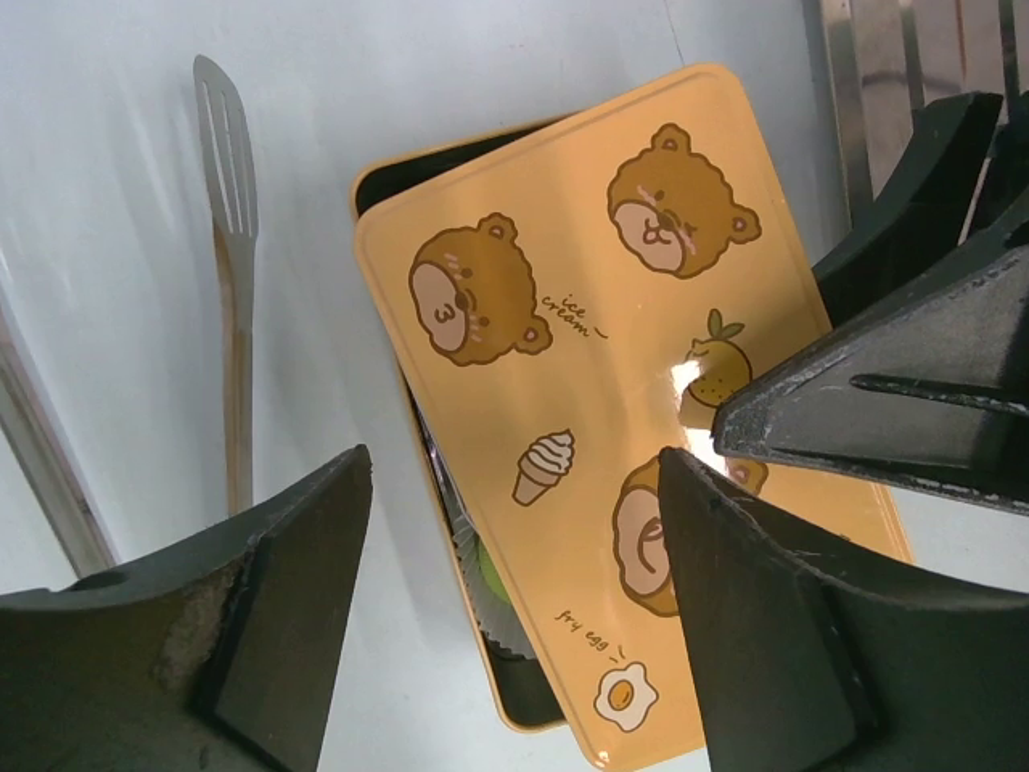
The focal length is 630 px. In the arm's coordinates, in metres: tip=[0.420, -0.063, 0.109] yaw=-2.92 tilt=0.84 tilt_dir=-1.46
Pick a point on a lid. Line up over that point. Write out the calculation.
Lid: at (581, 288)
Where the gripper would land: (500, 447)
Offset right in the image ≈ 0.023 m
Offset up in the image ≈ 0.045 m
Image right, in the arm's axes = (cos(yaw), sin(yaw)) = (cos(-2.92), sin(-2.92)) = (-0.976, -0.220)
Image up, in the arm's axes = (-sin(yaw), cos(yaw)) = (0.220, -0.976)
Move = offset right × image right + offset up × image up = 0.023 × (-0.976, -0.220) + 0.045 × (0.220, -0.976) = (-0.013, -0.049) m
New position = tip + move = (0.420, -0.063) + (-0.013, -0.049) = (0.407, -0.112) m
Length of the move = √((-0.013)² + (-0.049)²) = 0.051 m
Lined up already (within 0.02 m)? 0.051 ≥ 0.02, so no
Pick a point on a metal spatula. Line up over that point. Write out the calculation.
Metal spatula: at (219, 105)
Where the gripper would land: (500, 447)
Offset right in the image ≈ -0.093 m
Offset up in the image ≈ 0.115 m
Image right, in the arm's axes = (cos(yaw), sin(yaw)) = (cos(-2.92), sin(-2.92)) = (-0.976, -0.220)
Image up, in the arm's axes = (-sin(yaw), cos(yaw)) = (0.220, -0.976)
Move = offset right × image right + offset up × image up = -0.093 × (-0.976, -0.220) + 0.115 × (0.220, -0.976) = (0.116, -0.092) m
New position = tip + move = (0.420, -0.063) + (0.116, -0.092) = (0.536, -0.155) m
Length of the move = √(0.116² + (-0.092)²) = 0.148 m
Lined up already (within 0.02 m)? 0.148 ≥ 0.02, so no
